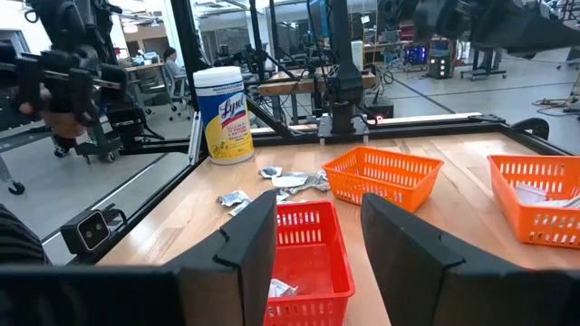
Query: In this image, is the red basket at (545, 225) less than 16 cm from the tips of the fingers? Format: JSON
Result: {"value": false}
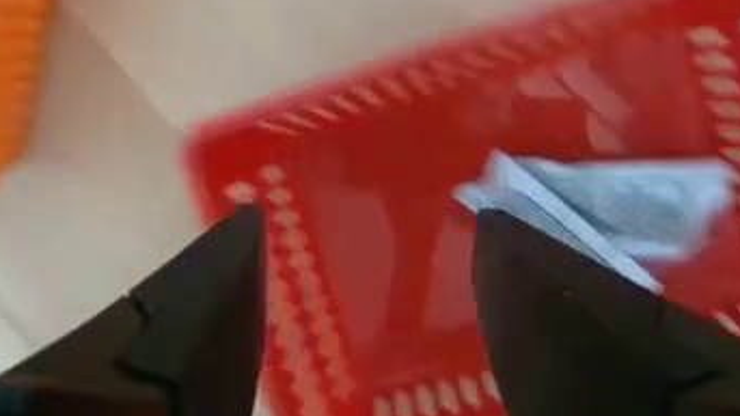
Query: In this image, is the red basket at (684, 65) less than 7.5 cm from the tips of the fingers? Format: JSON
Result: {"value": false}
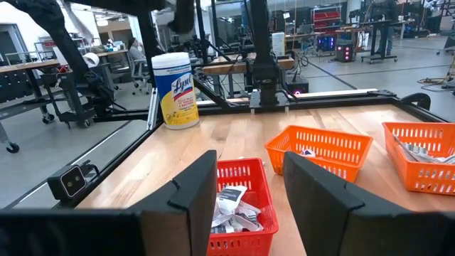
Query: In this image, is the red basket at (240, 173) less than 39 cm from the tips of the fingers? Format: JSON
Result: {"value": true}
